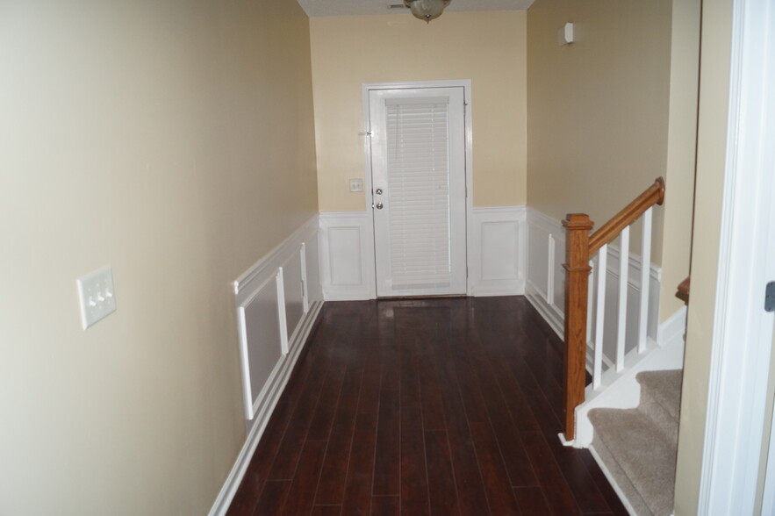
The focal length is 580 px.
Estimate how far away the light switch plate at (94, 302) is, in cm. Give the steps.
Edges: (110, 267), (83, 329)
Real size ≈ 16.6 cm
Size in the image = √((110 - 83)² + (329 - 267)²) = 68 px
Distance = focal length · real size / size in the image = 580 · 16.6 / 68 = 141.6 cm
